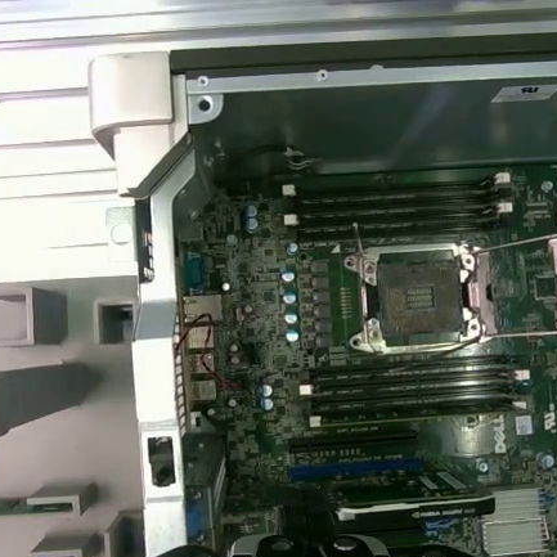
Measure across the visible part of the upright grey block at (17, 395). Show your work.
True span ≈ 2.8 cm
Endpoints: (14, 370), (21, 424)
Apparent span = √((21 − 14)² + (424 − 370)²) = 54 px
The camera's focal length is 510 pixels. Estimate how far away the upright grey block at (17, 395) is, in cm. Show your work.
Distance from the camera = focal length × true span ÷ apparent span = 510 × 2.8 ÷ 54 = 26.4 cm
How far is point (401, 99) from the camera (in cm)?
24.7
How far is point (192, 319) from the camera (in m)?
0.326
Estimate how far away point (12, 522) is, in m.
0.359
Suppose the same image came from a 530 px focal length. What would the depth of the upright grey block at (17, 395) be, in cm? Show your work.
Distance from the camera = focal length × true span ÷ apparent span = 530 × 2.8 ÷ 54 = 27.5 cm
